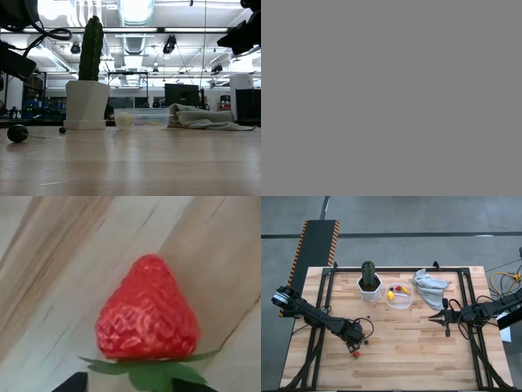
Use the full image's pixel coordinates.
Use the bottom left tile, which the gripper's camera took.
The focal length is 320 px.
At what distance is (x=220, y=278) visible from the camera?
0.128 m

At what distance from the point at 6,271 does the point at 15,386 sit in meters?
0.052

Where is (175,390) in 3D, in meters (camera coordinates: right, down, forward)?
(0.014, 0.030, 0.100)

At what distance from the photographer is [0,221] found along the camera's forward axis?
4.91 inches

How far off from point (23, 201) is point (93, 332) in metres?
0.058

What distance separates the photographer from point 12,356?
0.136 m

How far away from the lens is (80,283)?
0.425 ft

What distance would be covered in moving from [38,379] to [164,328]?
0.230 feet

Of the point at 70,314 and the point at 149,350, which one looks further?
the point at 70,314

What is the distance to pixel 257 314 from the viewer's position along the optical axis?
0.131 metres

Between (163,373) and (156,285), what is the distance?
0.028 metres

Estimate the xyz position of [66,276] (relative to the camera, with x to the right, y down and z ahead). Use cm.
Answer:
(-2.6, -0.7, 12.9)

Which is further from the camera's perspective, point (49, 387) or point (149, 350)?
point (49, 387)

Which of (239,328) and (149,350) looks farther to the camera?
(239,328)

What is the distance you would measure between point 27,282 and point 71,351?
3.4 cm

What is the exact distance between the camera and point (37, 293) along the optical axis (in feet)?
0.427

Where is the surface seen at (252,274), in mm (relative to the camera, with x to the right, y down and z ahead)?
(45, -7, 128)

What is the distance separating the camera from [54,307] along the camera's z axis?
0.132 metres

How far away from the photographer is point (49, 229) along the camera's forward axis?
0.411ft

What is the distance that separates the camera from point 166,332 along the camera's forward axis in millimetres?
99

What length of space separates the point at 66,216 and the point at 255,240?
7.0 cm
